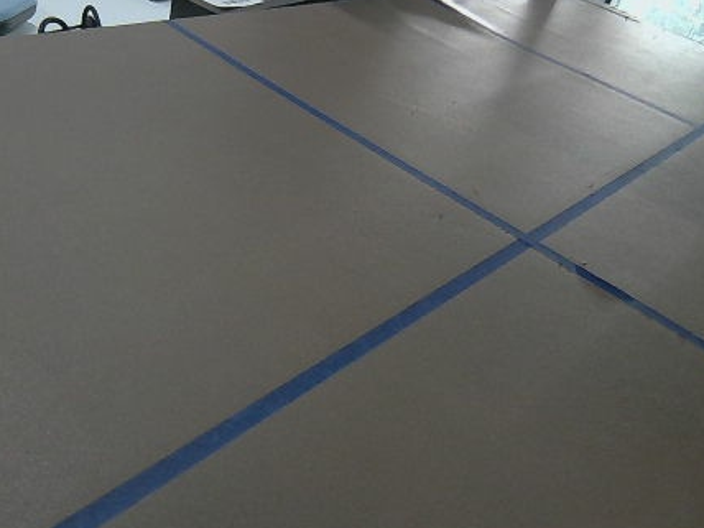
distance from camera to the spot at [606, 525] (centimetres)? No need to be exact. Format: JSON
=> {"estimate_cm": 34}
Is the spot at [541, 481] nearer to the camera than the spot at [201, 30], or the other way round? Format: JSON
=> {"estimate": "spot at [541, 481]"}
Can you estimate how far the spot at [201, 30] is from the spot at [211, 449] (centimetres)? No need to be exact. Format: JSON
=> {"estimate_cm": 49}
How far is the spot at [30, 262] from me, looking through this camera (centimetres)? No need to be exact. Format: JSON
=> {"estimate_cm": 38}
If you measured from the camera, would the spot at [314, 326] or the spot at [211, 449] be closer? Format: JSON
=> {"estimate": "spot at [211, 449]"}
